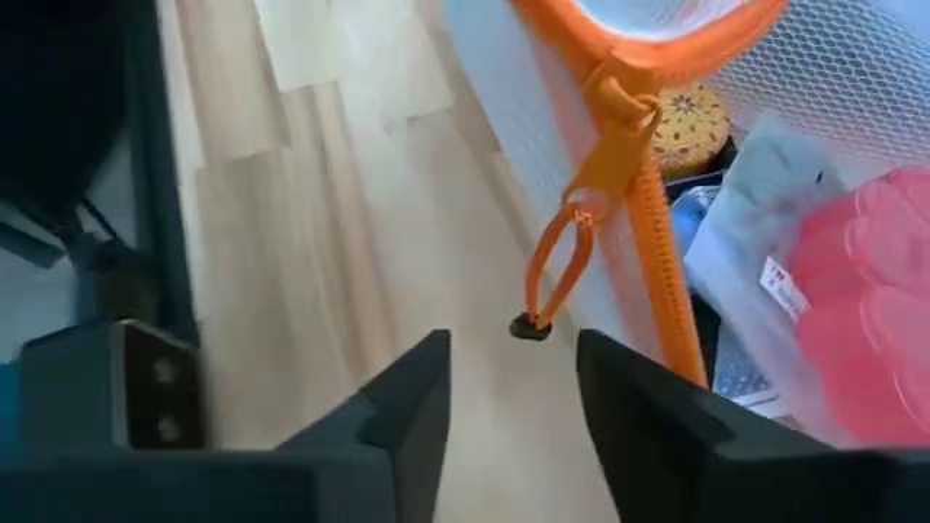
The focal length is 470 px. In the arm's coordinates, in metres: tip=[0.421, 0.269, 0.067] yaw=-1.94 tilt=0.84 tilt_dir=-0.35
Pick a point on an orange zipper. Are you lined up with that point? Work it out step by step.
Orange zipper: at (621, 67)
Where the gripper would land if it went straight down: (501, 404)
Error right in the picture ≈ 0.013 m
Error up in the picture ≈ 0.024 m
Picture right, in the arm's axes = (cos(yaw), sin(yaw)) = (cos(-1.94), sin(-1.94)) = (-0.361, -0.933)
Picture up, in the arm's axes = (-sin(yaw), cos(yaw)) = (0.933, -0.361)
Move = error right · picture right + error up · picture up = 0.013 · (-0.361, -0.933) + 0.024 · (0.933, -0.361) = (0.018, -0.021) m
New position = tip + move = (0.421, 0.269) + (0.018, -0.021) = (0.439, 0.248) m
Length of the move = √(0.018² + (-0.021)²) = 0.028 m
Lined up (within 0.02 m)? 0.028 ≥ 0.02, so no
